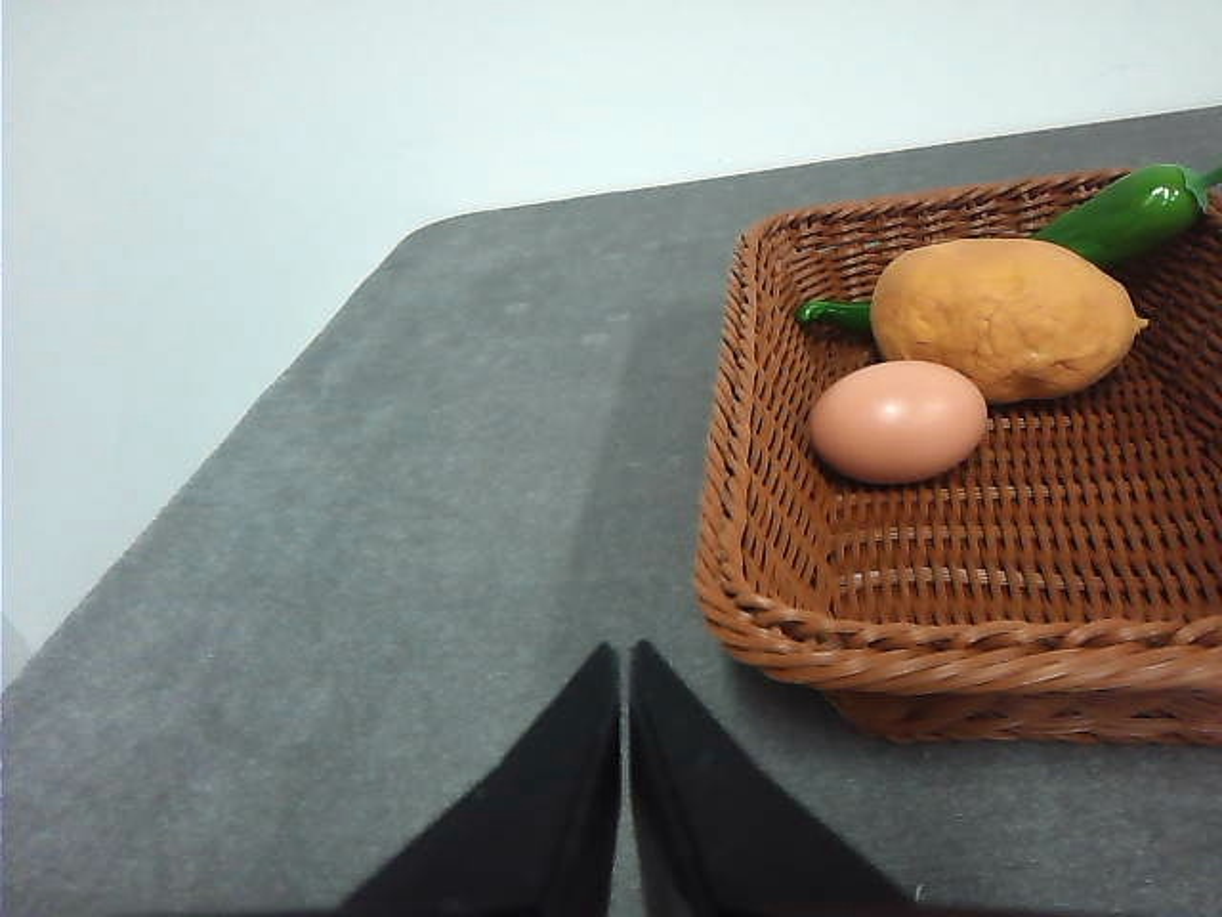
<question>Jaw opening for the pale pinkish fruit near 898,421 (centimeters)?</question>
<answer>Close to 6.0cm.</answer>
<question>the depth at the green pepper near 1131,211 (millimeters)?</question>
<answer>Depth: 343mm.</answer>
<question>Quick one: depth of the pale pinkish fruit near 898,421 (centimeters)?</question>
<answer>Close to 29.2cm.</answer>
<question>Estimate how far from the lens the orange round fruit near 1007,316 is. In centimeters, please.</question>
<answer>30.7cm.</answer>
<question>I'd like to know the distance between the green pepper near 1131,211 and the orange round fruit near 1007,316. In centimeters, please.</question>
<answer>My estimate is 8.7cm.</answer>
